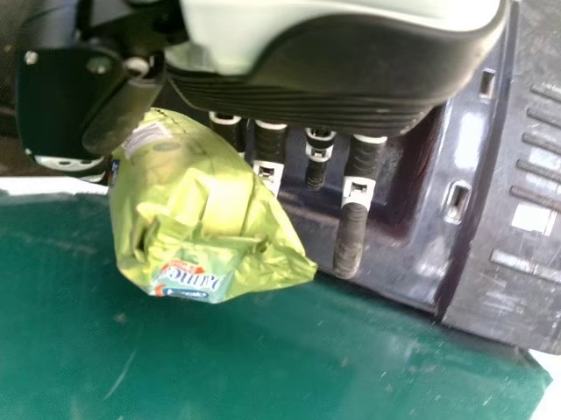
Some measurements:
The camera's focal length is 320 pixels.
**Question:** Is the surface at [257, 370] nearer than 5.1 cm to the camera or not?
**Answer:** no

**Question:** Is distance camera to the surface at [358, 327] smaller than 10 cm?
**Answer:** no

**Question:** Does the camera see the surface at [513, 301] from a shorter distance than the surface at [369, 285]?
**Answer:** yes

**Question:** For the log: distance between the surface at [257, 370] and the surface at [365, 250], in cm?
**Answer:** 13.9

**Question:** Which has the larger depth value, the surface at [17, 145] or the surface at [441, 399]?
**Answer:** surface at [17, 145]

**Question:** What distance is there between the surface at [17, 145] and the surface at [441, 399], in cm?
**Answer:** 31.8

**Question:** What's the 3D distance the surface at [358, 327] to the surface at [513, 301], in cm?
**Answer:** 10.1

